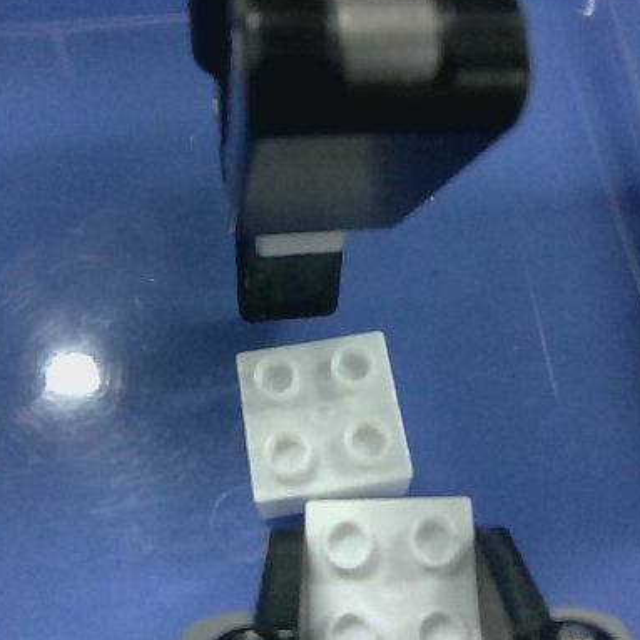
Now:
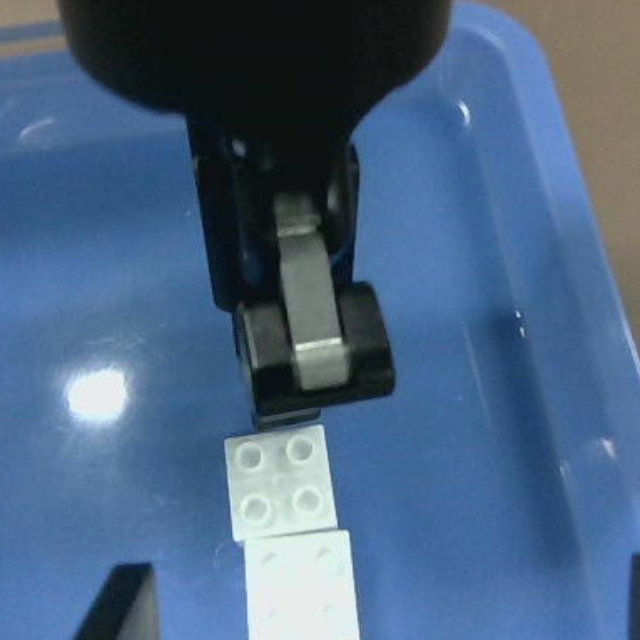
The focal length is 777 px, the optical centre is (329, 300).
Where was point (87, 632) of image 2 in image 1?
on the gripper
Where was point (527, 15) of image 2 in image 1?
out of view
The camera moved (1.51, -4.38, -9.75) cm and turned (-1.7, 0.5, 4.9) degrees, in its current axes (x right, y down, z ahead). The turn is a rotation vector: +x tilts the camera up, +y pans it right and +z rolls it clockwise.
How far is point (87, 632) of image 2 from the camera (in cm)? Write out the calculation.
Same point in image 1: it moves with the camera, so can't triangulate
Estimated depth: about 12.0 cm
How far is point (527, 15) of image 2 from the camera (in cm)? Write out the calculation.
Same point in image 1: out of view, so can't triangulate
Estimated depth: about 36.2 cm
